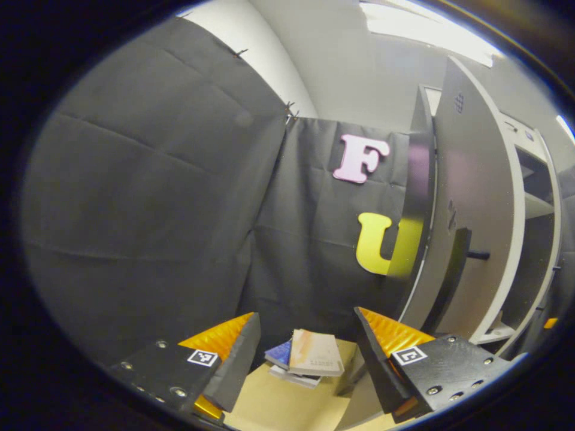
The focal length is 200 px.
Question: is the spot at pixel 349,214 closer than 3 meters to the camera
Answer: yes

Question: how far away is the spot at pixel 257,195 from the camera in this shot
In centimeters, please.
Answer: approx. 107.9 centimeters

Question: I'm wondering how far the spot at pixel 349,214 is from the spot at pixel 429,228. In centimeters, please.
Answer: approx. 68.9 centimeters

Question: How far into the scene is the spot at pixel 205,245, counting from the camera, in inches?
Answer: approx. 30.7 inches

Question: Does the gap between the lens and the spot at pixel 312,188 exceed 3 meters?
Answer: no

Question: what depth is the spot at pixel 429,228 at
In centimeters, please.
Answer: approx. 32.6 centimeters

